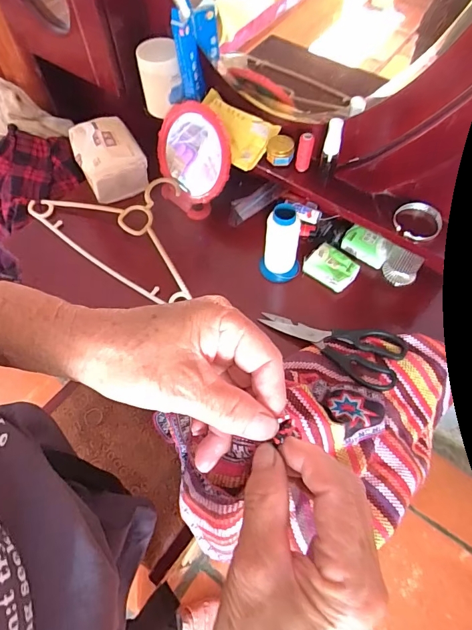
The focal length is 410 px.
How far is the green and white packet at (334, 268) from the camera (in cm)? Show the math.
Endpoints: (309, 254), (353, 281)
Physical size: about 7.9 cm
Apparent size = sqrt((353 - 309)^2 + (281 - 254)^2) = 52 px
Depth = focal length * physical size / apparent size = 410 * 7.9 / 52 = 62.3 cm
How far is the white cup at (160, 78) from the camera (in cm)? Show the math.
Endpoints: (147, 39), (163, 119)
Physical size: about 13.0 cm
Apparent size = sqrt((163 - 147)^2 + (119 - 39)^2) = 82 px
Depth = focal length * physical size / apparent size = 410 * 13.0 / 82 = 65.0 cm
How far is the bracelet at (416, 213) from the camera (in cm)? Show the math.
Endpoints: (392, 222), (443, 222)
Physical size: about 6.9 cm
Apparent size = 443 - 392 = 51 px
Depth = focal length * physical size / apparent size = 410 * 6.9 / 51 = 55.5 cm
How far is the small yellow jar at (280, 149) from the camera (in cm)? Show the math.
Endpoints: (280, 134), (280, 167)
Physical size: about 4.9 cm
Apparent size = 167 - 134 = 33 px
Depth = focal length * physical size / apparent size = 410 * 4.9 / 33 = 60.9 cm
